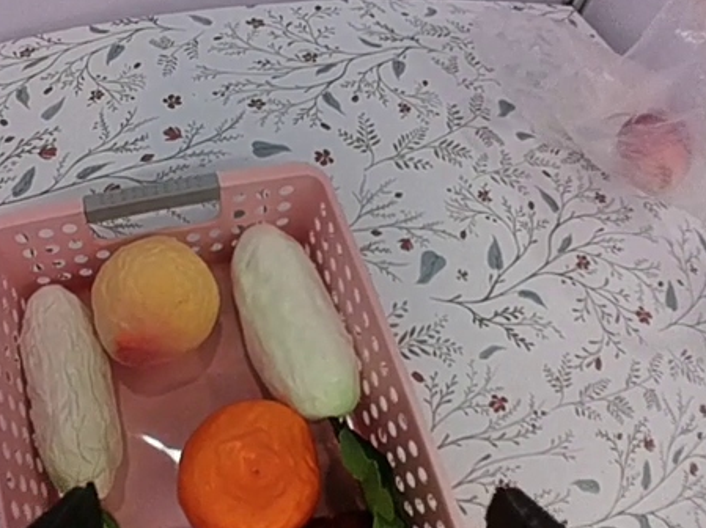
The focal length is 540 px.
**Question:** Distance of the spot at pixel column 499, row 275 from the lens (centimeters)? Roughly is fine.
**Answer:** 42

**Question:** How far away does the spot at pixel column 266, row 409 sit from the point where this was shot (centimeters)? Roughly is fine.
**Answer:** 27

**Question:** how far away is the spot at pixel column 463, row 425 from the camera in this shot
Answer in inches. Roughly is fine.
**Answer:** 14

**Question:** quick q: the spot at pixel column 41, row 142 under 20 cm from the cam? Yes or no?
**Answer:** No

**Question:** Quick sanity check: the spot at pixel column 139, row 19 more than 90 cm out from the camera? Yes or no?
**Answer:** No

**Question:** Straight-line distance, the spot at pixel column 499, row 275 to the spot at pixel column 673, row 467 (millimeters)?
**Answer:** 220

